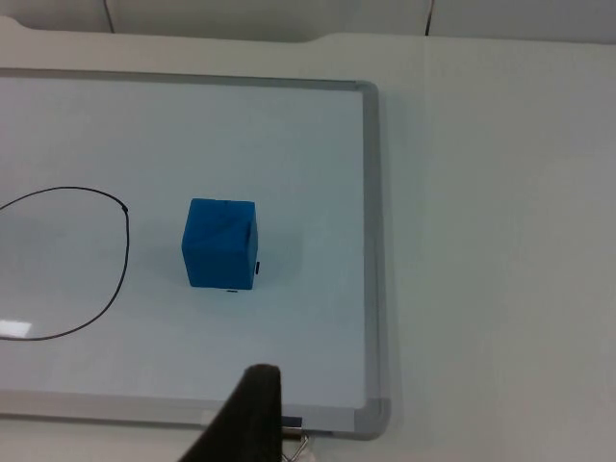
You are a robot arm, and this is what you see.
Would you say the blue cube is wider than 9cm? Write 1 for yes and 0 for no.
0

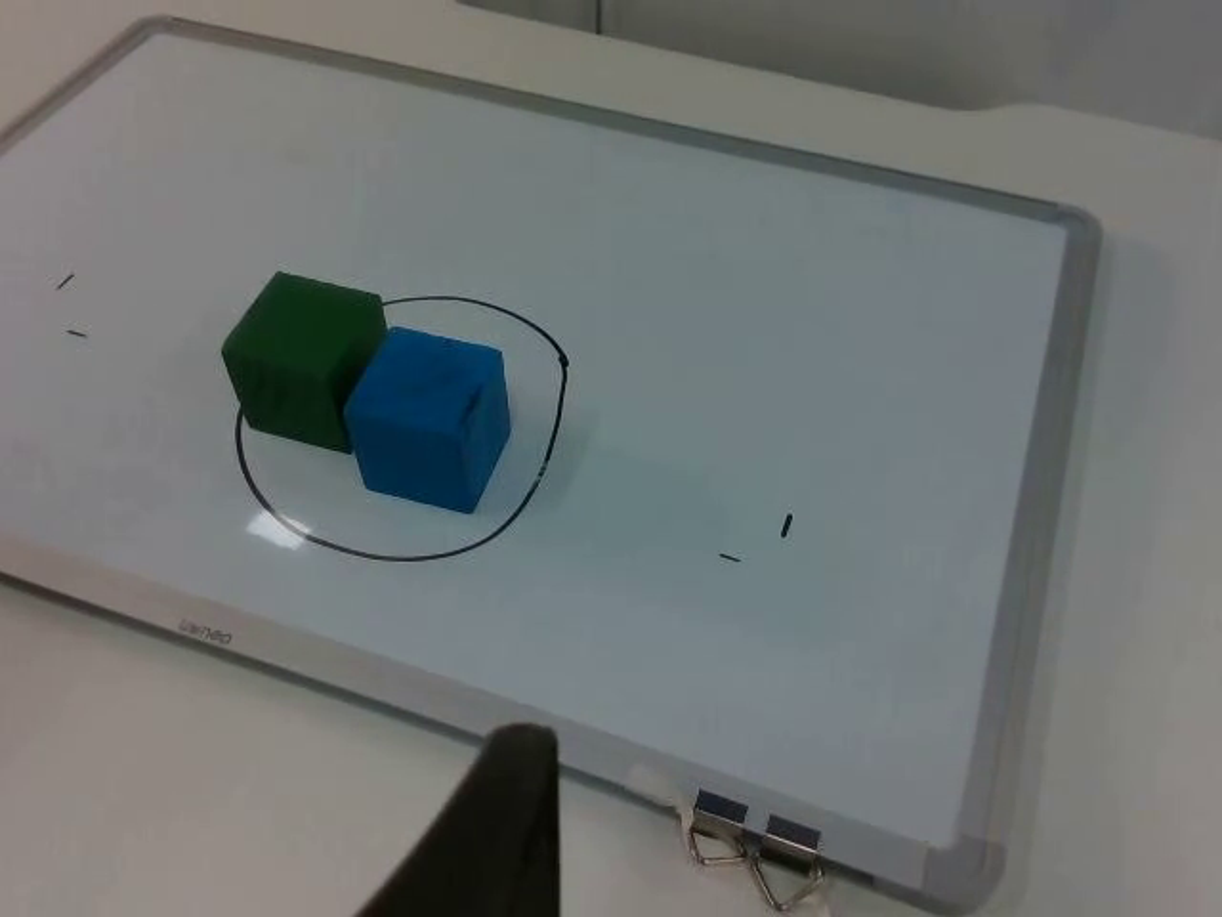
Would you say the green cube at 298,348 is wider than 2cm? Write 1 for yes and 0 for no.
1

